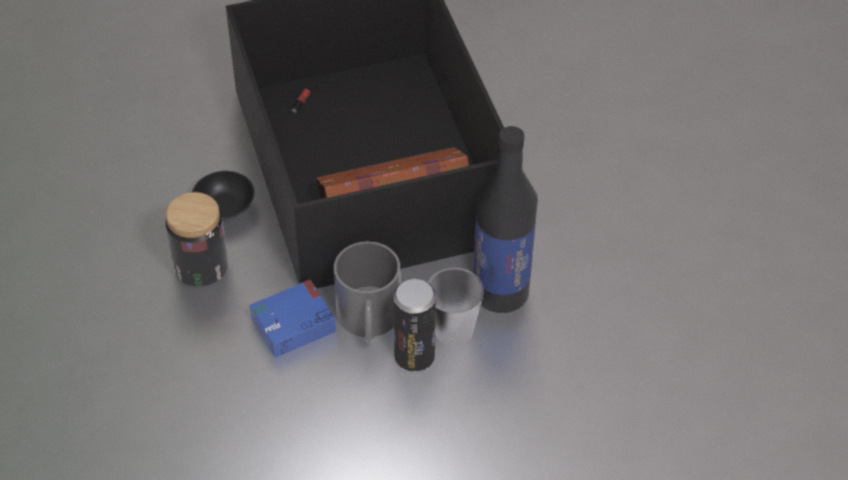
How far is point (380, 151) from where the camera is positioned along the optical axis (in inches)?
88.16

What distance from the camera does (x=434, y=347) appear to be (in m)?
1.98

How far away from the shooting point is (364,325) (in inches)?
79.07

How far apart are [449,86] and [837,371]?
0.69m

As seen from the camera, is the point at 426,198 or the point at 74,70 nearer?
the point at 426,198

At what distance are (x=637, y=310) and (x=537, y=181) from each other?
0.858 feet

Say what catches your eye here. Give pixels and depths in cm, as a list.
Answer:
- bottle (506, 228): 192.2 cm
- cup (456, 304): 203.6 cm

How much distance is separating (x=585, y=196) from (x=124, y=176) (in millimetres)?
657

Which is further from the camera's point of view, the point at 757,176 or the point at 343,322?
the point at 757,176

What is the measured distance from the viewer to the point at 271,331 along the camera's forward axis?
199.5 centimetres

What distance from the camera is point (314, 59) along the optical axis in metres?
2.31

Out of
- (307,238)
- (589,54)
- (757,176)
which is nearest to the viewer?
(307,238)

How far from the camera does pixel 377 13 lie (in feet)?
7.48

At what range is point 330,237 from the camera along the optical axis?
2.01 m

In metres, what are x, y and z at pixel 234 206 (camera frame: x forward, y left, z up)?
(2.168, 0.266, 0.047)

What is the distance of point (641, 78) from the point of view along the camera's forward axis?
92.29 inches

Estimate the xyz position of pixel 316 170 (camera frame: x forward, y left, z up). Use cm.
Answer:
(221.4, 15.4, 9.9)

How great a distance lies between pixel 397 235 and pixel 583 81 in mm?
465
